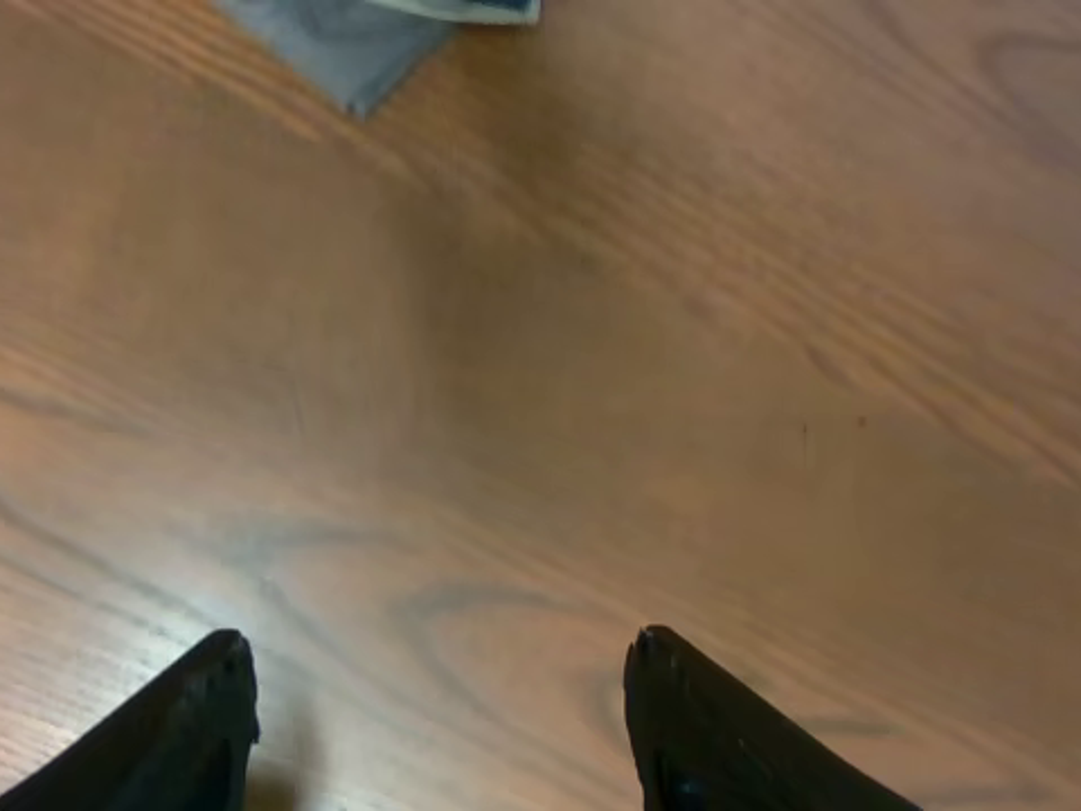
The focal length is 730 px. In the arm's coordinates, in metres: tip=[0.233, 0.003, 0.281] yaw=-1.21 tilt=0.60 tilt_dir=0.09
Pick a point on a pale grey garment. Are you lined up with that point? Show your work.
Pale grey garment: pixel (354, 43)
Where the gripper would land, going straight down: (337, 535)
Offset right in the image ~ 0.000 m
Offset up in the image ~ 0.259 m
Image right, in the arm's axes = (cos(yaw), sin(yaw)) = (cos(-1.21), sin(-1.21)) = (0.353, -0.936)
Image up, in the arm's axes = (-sin(yaw), cos(yaw)) = (0.936, 0.353)
Move = offset right * image right + offset up * image up = 0.000 * (0.353, -0.936) + 0.259 * (0.936, 0.353) = (0.242, 0.091) m
Goal = tip + move = (0.233, 0.003) + (0.242, 0.091) = (0.475, 0.094) m
Length of the move = sqrt(0.242**2 + 0.091**2) = 0.259 m
Lined up (within 0.02 m)? 0.259 >= 0.02, so no
